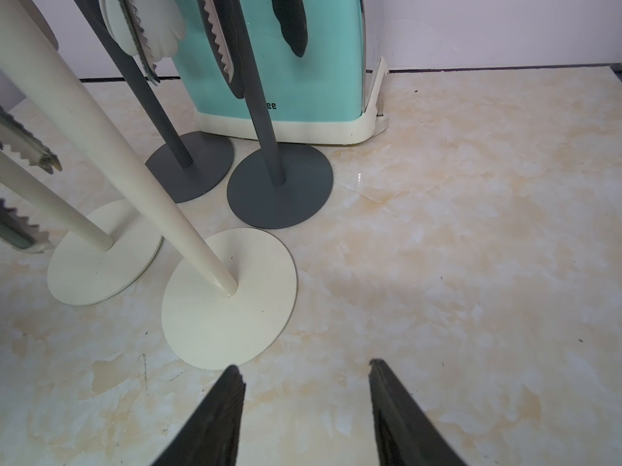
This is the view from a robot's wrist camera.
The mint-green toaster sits 28.8 cm from the gripper's fingertips.
